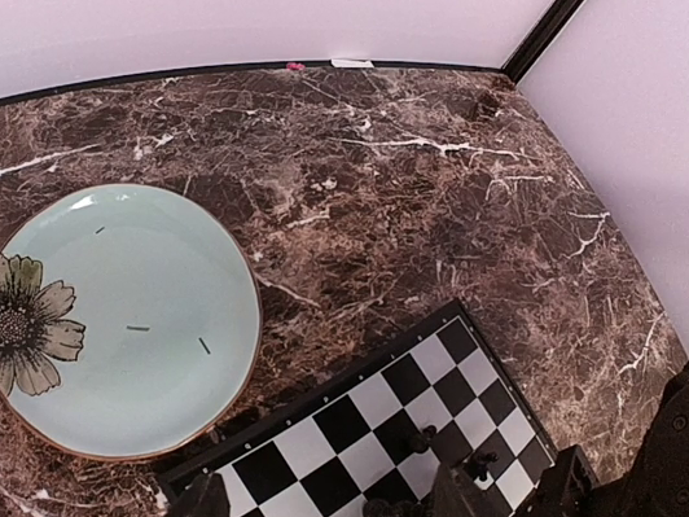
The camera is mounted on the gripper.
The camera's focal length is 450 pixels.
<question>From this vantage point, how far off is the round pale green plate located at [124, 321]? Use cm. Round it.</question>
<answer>27cm</answer>
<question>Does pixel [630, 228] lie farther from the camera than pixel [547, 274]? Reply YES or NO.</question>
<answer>YES</answer>
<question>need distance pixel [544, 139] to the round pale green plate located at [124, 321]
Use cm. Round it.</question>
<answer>63cm</answer>
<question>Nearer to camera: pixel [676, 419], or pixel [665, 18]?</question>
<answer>Pixel [676, 419]</answer>
